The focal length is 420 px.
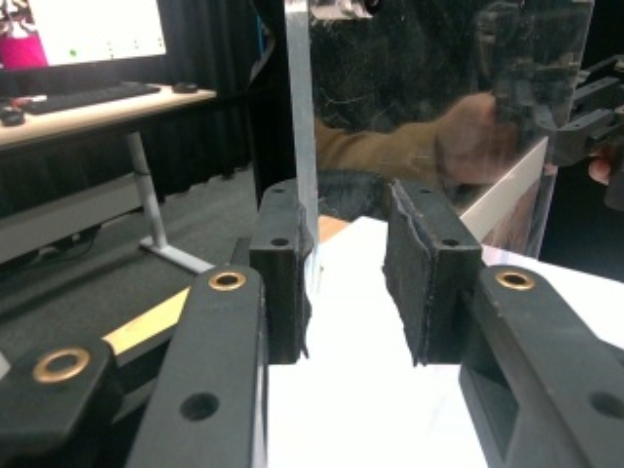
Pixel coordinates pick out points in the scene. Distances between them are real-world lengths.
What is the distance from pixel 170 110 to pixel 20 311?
1.038 meters

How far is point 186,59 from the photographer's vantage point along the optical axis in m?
2.369

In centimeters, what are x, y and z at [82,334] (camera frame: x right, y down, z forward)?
(-81.6, 35.8, 152.2)

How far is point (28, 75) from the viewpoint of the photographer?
143.6cm

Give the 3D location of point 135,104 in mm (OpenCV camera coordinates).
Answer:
(-551, -406, 1332)

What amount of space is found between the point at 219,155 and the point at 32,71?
53.60 inches

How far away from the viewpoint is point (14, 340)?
4.930 feet

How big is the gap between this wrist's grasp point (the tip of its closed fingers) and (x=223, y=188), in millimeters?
2699

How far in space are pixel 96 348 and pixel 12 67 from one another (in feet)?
5.513

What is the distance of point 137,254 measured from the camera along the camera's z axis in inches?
79.26

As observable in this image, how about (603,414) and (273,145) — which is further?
(273,145)

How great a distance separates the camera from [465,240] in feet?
0.273

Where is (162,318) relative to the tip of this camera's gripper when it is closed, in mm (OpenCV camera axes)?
(-194, 111, 428)

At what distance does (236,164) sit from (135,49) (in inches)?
49.55

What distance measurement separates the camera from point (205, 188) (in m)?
2.741

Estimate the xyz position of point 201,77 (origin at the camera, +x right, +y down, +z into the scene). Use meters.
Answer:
(-0.642, -0.918, 2.484)

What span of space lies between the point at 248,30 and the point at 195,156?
884 millimetres

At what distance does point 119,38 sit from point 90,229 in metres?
0.983

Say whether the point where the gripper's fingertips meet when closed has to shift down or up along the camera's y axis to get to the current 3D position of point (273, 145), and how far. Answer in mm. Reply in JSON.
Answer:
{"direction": "up", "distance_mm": 314}

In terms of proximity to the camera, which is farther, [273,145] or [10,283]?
[10,283]

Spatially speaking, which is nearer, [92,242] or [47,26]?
[47,26]

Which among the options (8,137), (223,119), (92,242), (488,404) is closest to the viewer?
(488,404)

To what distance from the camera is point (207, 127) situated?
2587mm

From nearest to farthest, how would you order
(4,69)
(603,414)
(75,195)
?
1. (603,414)
2. (4,69)
3. (75,195)

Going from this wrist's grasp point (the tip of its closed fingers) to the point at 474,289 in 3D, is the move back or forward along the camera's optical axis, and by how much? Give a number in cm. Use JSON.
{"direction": "back", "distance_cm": 2.9}

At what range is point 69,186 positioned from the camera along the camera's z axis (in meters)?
1.988

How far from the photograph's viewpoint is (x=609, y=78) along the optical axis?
0.931ft
